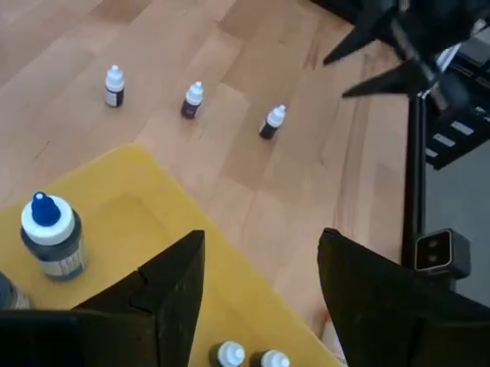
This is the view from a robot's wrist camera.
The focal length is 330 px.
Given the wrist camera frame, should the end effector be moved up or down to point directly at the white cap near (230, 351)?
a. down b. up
a.
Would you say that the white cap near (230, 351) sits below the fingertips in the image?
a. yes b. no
a.
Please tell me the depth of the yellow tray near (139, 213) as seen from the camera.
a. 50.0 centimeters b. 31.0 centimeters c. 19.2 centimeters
b.
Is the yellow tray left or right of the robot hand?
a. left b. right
a.
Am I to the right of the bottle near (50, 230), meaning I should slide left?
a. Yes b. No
a.
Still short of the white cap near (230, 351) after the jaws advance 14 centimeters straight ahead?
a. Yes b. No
b.
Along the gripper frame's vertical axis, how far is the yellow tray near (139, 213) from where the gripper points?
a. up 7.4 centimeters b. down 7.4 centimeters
b.
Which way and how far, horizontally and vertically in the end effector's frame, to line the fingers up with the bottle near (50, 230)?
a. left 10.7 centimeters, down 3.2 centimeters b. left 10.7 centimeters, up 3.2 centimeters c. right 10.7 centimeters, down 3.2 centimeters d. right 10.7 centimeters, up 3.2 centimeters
a.
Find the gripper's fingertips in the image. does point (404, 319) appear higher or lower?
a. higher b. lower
b.
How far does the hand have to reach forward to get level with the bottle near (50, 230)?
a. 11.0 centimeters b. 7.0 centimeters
b.
